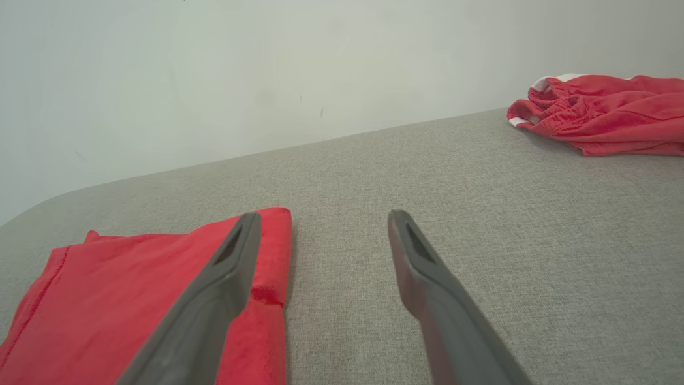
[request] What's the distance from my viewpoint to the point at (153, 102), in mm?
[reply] 649 millimeters.
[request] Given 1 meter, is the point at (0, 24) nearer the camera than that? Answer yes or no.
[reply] Yes.
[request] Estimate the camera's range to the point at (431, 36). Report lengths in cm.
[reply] 57.0 centimeters.
